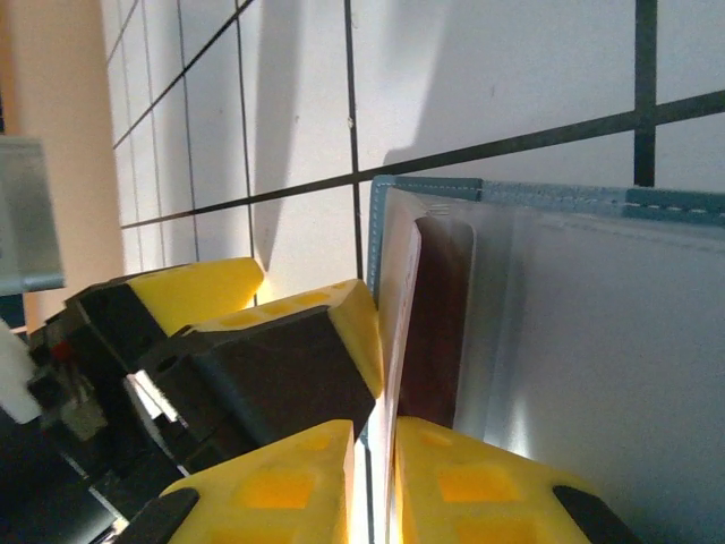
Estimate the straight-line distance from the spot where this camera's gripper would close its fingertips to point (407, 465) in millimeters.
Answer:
25

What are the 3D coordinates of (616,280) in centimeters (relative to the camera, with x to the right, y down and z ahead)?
(5.4, 0.1, 9.4)

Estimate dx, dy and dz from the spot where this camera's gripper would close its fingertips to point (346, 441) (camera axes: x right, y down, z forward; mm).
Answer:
(-5, -5, -14)

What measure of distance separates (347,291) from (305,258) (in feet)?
0.234

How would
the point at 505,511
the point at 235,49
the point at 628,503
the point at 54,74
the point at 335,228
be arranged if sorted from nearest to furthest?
the point at 505,511
the point at 628,503
the point at 335,228
the point at 235,49
the point at 54,74

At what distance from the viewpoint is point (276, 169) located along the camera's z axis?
8.67 inches

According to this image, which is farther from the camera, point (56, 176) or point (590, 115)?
point (56, 176)

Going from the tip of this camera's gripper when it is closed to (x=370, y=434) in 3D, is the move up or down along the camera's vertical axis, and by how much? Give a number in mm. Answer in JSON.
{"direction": "down", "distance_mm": 27}

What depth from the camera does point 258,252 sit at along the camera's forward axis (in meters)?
0.245

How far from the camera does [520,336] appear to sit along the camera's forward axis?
0.113 metres

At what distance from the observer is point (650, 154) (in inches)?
3.57

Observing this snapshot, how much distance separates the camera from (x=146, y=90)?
1.337 feet

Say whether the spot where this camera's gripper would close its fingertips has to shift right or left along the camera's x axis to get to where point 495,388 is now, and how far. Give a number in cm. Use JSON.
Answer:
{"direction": "right", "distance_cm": 3.4}

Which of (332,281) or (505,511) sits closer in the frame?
(505,511)

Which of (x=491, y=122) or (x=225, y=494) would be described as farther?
(x=491, y=122)

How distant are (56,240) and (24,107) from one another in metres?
0.602

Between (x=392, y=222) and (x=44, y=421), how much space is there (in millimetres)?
113

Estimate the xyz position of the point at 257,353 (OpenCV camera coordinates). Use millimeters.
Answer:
(-26, 19, 111)

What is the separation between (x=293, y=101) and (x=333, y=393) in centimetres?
13.7

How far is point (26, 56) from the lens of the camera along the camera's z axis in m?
0.570

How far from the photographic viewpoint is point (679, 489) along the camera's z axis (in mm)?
87

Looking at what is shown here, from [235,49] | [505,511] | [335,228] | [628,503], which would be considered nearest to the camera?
[505,511]

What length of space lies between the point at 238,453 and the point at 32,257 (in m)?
0.079

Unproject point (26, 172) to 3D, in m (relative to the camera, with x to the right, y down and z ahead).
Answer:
(-0.092, -0.028, 0.121)

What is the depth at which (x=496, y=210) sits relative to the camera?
11.8 cm

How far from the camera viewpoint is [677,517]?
8.8 centimetres

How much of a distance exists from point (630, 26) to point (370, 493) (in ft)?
0.571
